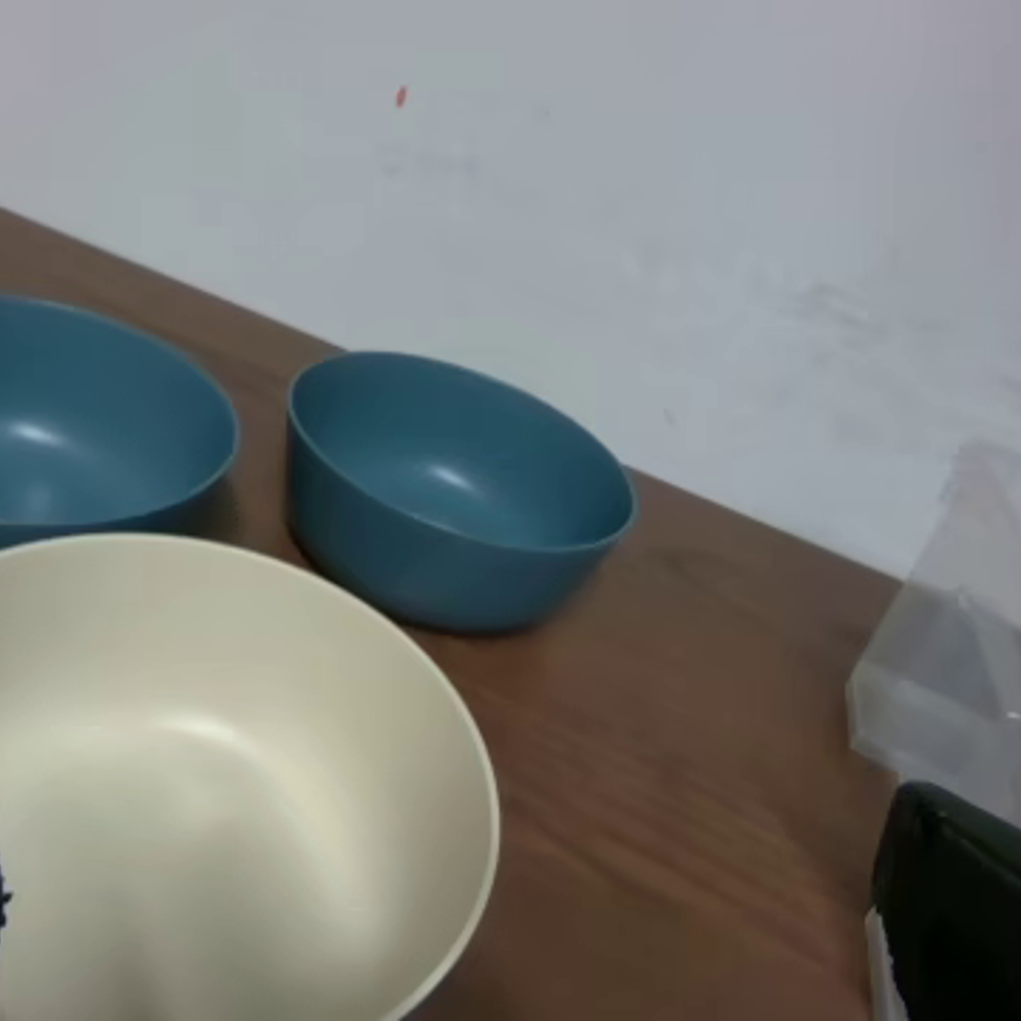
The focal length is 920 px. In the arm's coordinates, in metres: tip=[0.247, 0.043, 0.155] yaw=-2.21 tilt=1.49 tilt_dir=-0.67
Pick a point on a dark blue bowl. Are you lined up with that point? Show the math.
Dark blue bowl: pixel (460, 497)
Where the gripper would land if lowered vertically: below the image
Error right in the image ≈ 0.075 m
Error up in the image ≈ 0.362 m
Image right, in the arm's axes = (cos(yaw), sin(yaw)) = (cos(-2.21), sin(-2.21)) = (-0.597, -0.803)
Image up, in the arm's axes = (-sin(yaw), cos(yaw)) = (0.803, -0.597)
Move = error right × image right + error up × image up = 0.075 × (-0.597, -0.803) + 0.362 × (0.803, -0.597) = (0.246, -0.276) m
Goal = tip + move = (0.247, 0.043) + (0.246, -0.276) = (0.493, -0.233) m
Length of the move = √(0.246² + (-0.276)²) = 0.370 m
Lined up (within 0.02 m)? 0.370 ≥ 0.02, so no
